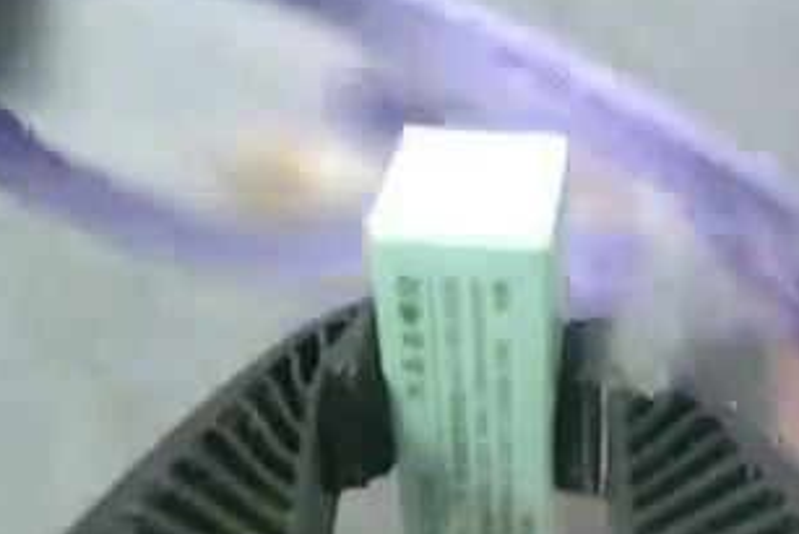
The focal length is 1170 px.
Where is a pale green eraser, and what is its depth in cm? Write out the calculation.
Pixel: (467, 214)
Opposite edges: (391, 401), (553, 403)
Size in the image = sqrt((553 - 391)**2 + (403 - 401)**2) = 162 px
Actual size ~ 1.7 cm
Depth = focal length * actual size / size in the image = 1170 * 1.7 / 162 = 12.3 cm
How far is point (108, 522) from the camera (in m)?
0.091
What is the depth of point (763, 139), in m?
0.364
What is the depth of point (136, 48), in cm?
39.9
